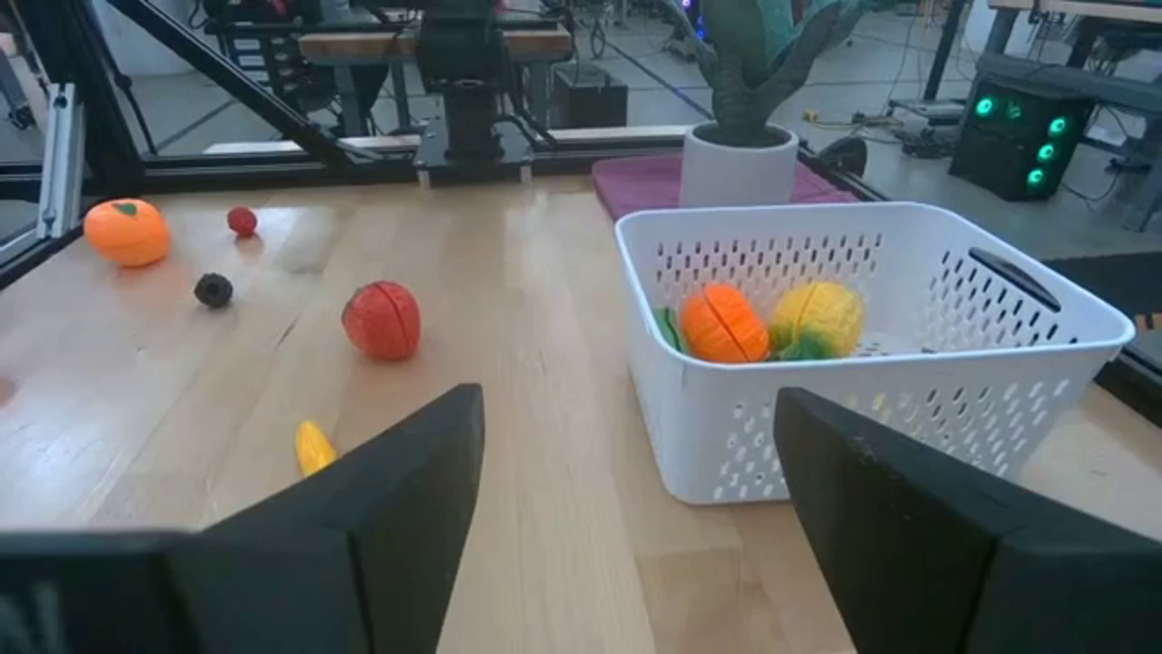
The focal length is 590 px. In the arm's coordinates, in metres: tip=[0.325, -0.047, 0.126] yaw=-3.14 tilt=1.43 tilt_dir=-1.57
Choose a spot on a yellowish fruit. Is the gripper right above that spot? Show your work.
Yellowish fruit: at (817, 320)
Going straight down, the gripper lands: below the image
Offset right in the image: about 0.119 m
Offset up in the image: about 0.194 m
Image right, in the arm's axes = (cos(yaw), sin(yaw)) = (cos(-3.14), sin(-3.14)) = (-1.000, -0.002)
Image up, in the arm's axes = (-sin(yaw), cos(yaw)) = (0.002, -1.000)
Move = offset right * image right + offset up * image up = 0.119 * (-1.000, -0.002) + 0.194 * (0.002, -1.000) = (-0.119, -0.194) m
Goal = tip + move = (0.325, -0.047) + (-0.119, -0.194) = (0.206, -0.241) m
Distance to move = sqrt((-0.119)^2 + (-0.194)^2) = 0.228 m
Lined up (within 0.02 m)? 0.228 >= 0.02, so no
